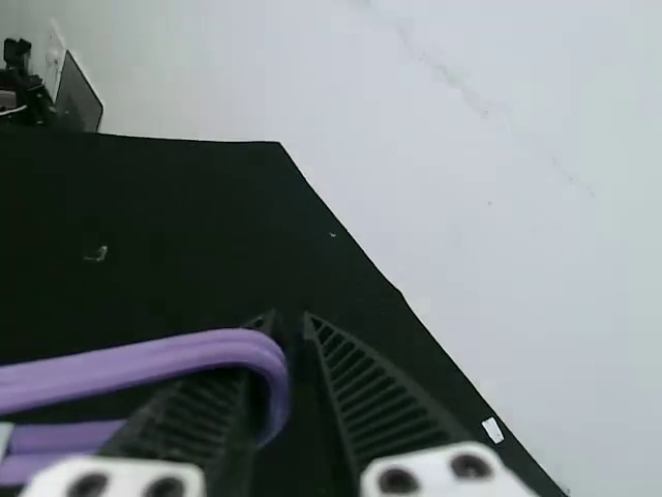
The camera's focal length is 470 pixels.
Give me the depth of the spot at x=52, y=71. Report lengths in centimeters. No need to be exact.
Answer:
Maybe 114 cm.
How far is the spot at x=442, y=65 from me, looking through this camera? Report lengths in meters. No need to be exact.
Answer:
Estimated at 0.42 m.
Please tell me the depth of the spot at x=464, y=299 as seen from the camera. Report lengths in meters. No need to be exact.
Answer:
I'd estimate 0.44 m.
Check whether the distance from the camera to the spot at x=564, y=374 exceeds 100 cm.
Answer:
no
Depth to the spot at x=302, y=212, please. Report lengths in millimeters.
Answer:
Close to 500 mm.
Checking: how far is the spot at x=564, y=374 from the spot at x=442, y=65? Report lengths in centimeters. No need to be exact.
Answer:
The distance is about 28 cm.
